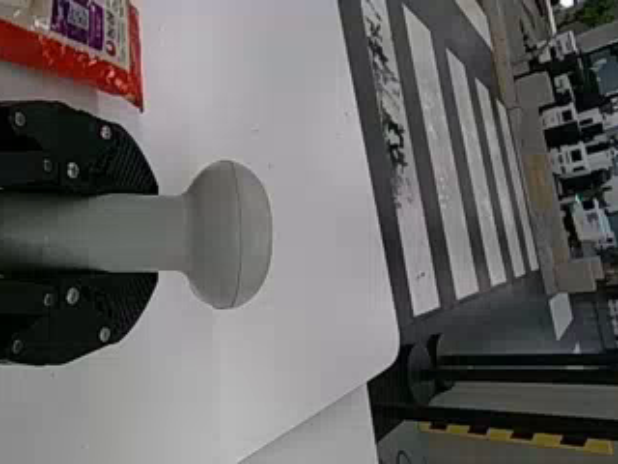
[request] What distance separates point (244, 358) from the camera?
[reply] 33.6 centimeters.
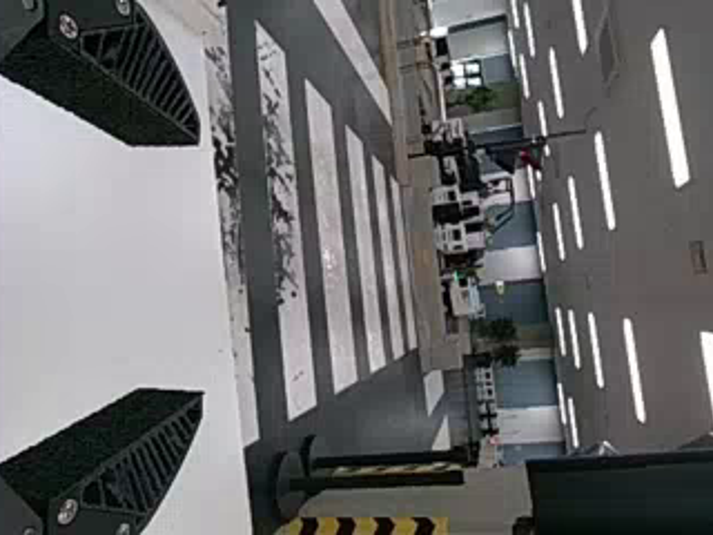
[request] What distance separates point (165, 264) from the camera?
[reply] 61.7 centimeters.
